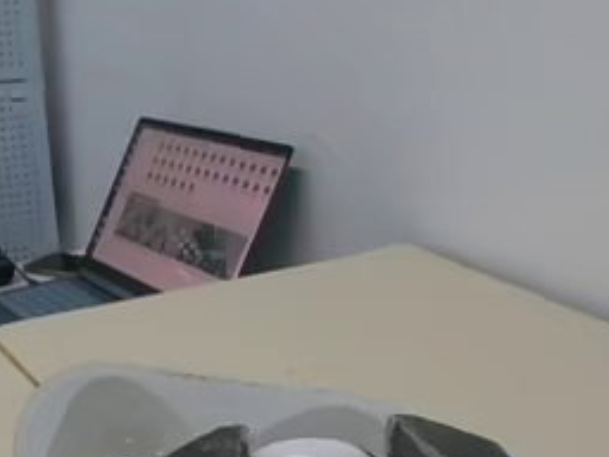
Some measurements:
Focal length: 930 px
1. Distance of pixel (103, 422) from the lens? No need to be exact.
4 in
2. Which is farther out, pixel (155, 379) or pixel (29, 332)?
Pixel (29, 332)
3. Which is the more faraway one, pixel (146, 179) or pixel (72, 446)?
Pixel (146, 179)
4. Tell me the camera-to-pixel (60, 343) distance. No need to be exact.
25 in
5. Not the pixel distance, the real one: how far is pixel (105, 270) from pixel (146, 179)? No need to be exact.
5 in
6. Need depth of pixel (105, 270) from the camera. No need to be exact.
46 in
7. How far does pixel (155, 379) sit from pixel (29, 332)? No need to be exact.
23 in
